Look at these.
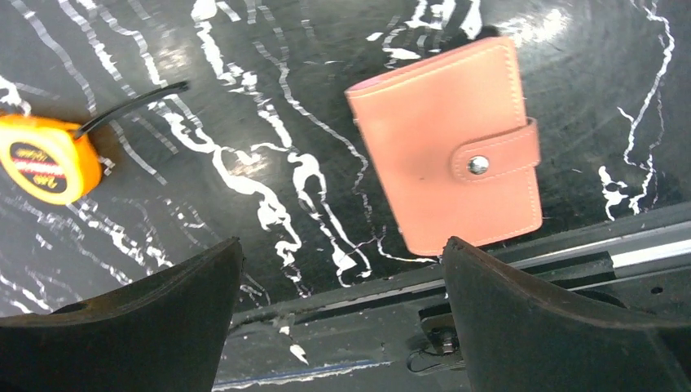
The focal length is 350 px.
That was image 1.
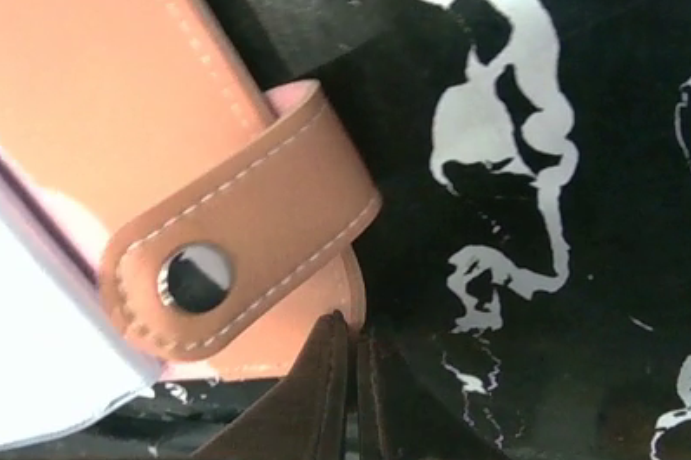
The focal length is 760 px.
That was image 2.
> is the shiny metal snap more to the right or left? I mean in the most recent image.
left
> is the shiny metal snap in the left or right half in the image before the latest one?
right
